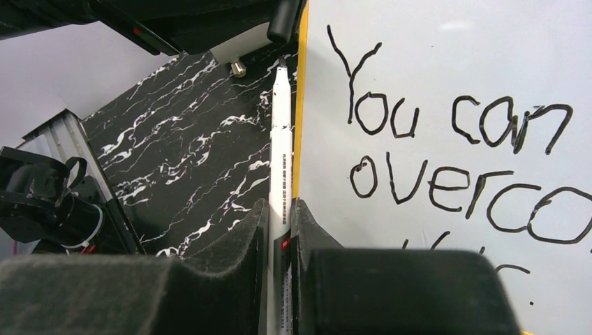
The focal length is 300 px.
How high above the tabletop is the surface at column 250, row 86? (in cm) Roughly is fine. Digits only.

0

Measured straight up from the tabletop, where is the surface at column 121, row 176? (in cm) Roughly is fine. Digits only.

0

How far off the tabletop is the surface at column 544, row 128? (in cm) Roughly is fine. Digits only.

16

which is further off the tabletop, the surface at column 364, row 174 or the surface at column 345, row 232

surface at column 364, row 174

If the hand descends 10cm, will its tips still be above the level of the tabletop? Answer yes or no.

yes

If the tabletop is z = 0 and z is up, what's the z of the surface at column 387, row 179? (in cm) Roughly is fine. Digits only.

11

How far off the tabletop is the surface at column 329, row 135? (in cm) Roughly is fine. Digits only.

14

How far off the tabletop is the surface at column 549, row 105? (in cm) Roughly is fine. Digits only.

17

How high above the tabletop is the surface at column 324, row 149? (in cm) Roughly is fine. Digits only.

13

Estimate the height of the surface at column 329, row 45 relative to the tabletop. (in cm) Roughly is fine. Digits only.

19

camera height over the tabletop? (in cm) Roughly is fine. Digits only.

34

